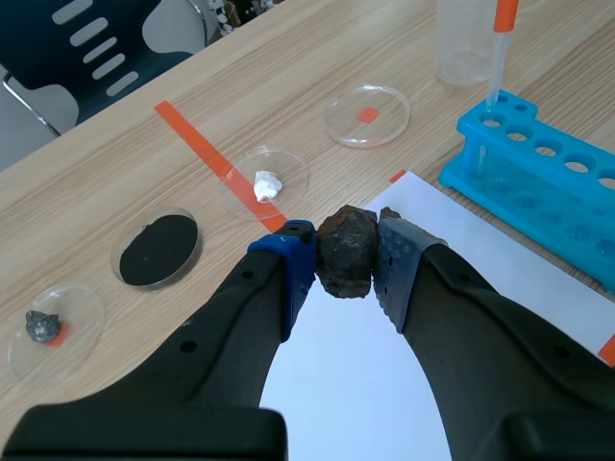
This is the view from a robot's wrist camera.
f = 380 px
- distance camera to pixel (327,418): 0.256 metres
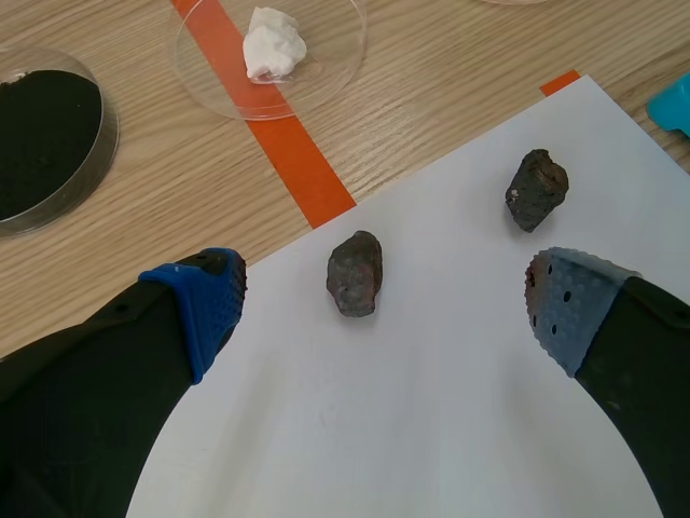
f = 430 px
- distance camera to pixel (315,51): 0.195 metres
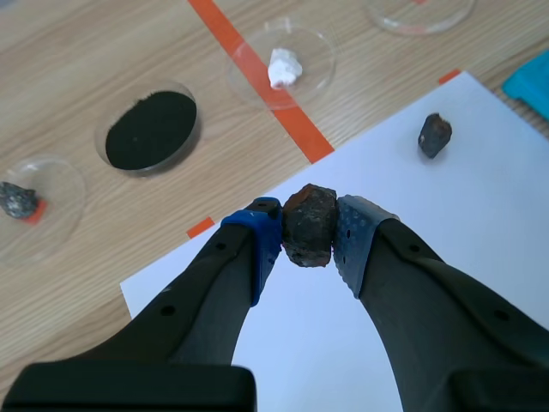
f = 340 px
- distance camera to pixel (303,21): 0.301 metres
